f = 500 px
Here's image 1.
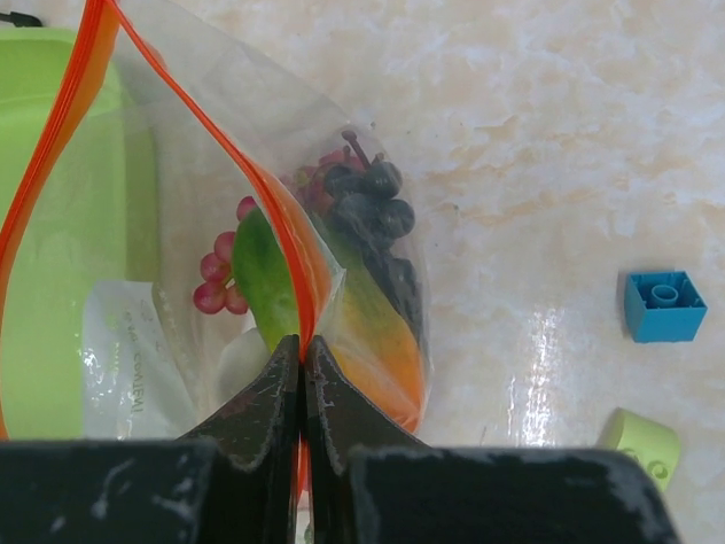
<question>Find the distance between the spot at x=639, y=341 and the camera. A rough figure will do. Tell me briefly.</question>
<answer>Maybe 31 centimeters.</answer>
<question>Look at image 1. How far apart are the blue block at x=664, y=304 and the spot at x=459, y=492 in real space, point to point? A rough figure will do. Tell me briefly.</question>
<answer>I get 32 centimeters.</answer>
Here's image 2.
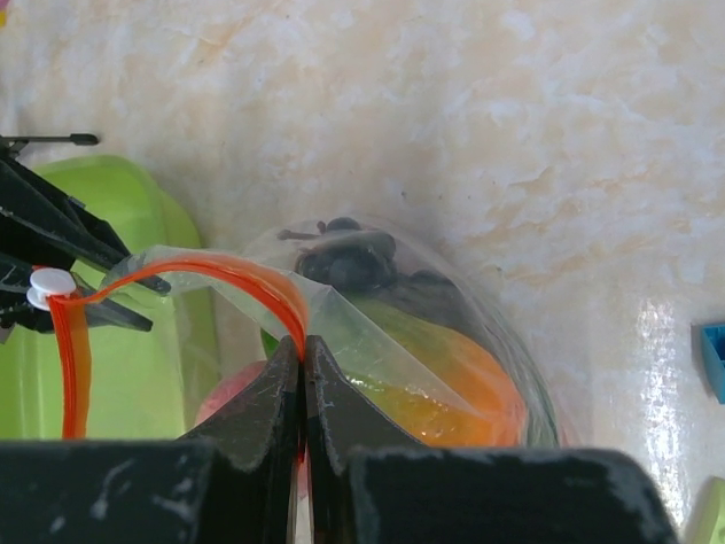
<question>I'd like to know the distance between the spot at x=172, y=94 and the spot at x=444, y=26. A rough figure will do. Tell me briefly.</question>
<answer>That's roughly 24 centimeters.</answer>
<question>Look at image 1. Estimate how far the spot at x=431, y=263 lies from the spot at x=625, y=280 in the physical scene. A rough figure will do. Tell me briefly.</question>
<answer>The distance is about 12 centimeters.</answer>
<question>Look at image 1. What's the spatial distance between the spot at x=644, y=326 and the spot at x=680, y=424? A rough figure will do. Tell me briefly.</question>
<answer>It comes to 7 centimeters.</answer>
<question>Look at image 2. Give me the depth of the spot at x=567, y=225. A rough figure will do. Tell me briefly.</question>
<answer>Somewhere near 32 centimeters.</answer>
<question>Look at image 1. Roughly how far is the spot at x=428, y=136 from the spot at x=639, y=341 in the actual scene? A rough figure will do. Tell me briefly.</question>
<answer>Looks like 19 centimeters.</answer>
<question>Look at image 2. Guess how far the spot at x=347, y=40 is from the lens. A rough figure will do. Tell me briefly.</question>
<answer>Depth: 38 centimeters.</answer>
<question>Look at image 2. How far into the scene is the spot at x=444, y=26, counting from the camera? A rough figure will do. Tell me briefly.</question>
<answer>That's 36 centimeters.</answer>
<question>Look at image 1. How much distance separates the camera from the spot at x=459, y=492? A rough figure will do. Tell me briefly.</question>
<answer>It's about 3 centimeters away.</answer>
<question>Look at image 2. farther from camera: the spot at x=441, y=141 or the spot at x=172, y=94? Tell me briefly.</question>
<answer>Probably the spot at x=172, y=94.</answer>
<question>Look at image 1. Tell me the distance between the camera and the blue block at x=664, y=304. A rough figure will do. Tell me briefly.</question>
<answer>30 centimeters, roughly.</answer>
